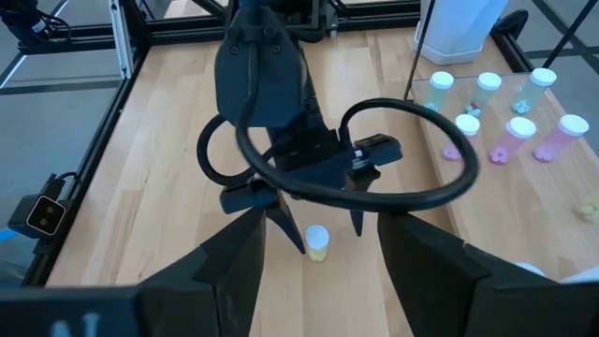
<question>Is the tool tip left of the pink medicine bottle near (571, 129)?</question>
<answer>yes</answer>
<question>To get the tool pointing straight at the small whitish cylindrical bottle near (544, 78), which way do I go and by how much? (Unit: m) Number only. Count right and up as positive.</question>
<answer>0.298, 0.024</answer>
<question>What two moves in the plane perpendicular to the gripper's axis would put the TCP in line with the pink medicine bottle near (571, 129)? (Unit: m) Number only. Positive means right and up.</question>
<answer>0.288, -0.025</answer>
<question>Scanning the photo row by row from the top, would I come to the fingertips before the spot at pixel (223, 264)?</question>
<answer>yes</answer>
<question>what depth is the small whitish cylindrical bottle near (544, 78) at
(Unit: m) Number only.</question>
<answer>0.376</answer>
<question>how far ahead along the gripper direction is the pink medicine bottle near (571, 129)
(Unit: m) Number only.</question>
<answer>0.225</answer>
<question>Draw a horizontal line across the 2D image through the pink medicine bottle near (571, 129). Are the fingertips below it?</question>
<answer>yes</answer>
